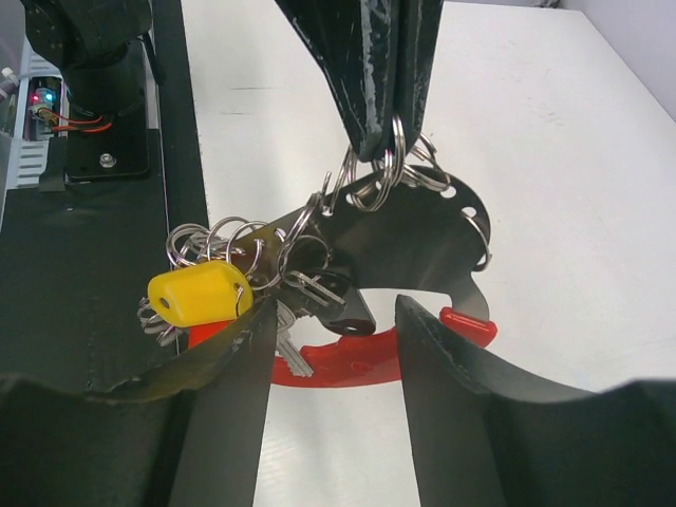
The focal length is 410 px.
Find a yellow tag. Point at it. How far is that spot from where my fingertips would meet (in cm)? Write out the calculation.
Where the fingertips would meet: at (335, 307), depth ~ 14.9 cm
Yellow tag: at (191, 296), depth ~ 15.1 cm
Forward = object depth - fingertip depth = 15.1 - 14.9 = 0.2 cm
Right of the fingertips ~ -5.3 cm
Down from the fingertips ~ -0.4 cm
Distance = sqrt(forward**2 + right**2 + down**2) = sqrt(0.2**2 + (-5.3)**2 + (-0.4)**2) = 5.3 cm
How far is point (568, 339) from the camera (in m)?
0.40
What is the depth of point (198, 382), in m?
0.07
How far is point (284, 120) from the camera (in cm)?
46.4
